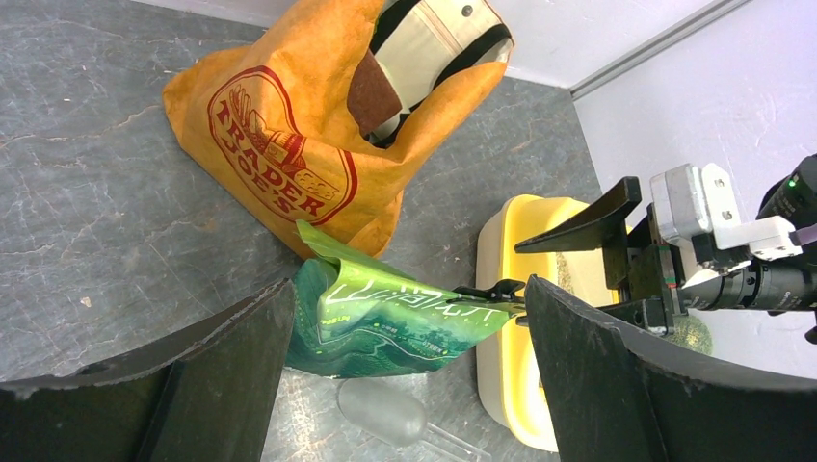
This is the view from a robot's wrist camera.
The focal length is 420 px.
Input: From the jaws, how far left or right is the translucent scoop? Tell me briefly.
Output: Around 41 mm to the left.
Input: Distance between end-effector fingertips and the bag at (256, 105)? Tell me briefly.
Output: 234 mm, roughly.
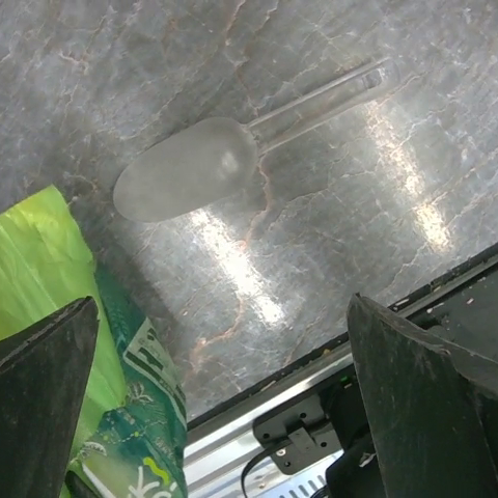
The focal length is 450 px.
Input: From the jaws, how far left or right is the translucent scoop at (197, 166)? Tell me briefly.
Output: Around 21 mm to the left.
